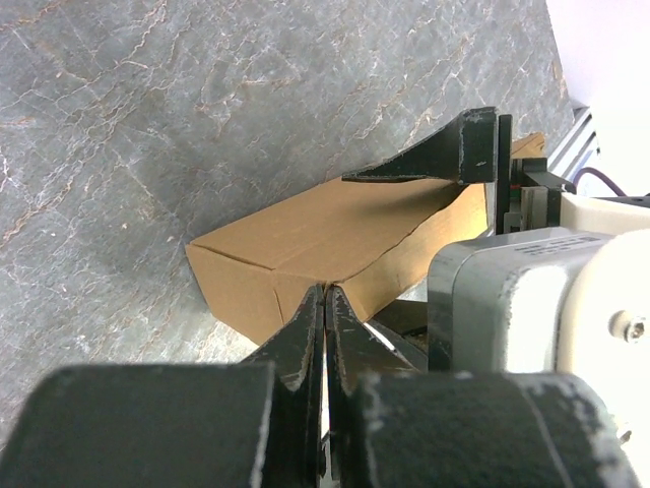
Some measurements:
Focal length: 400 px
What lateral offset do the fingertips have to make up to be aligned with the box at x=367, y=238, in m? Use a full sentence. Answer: The TCP must translate sideways to align with the box at x=367, y=238, by 0.020 meters to the right.
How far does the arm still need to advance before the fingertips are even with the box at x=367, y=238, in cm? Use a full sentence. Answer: Ignoring sideways offset, the box at x=367, y=238 is ahead of the fingertips along the approach axis by 4.3 centimeters.
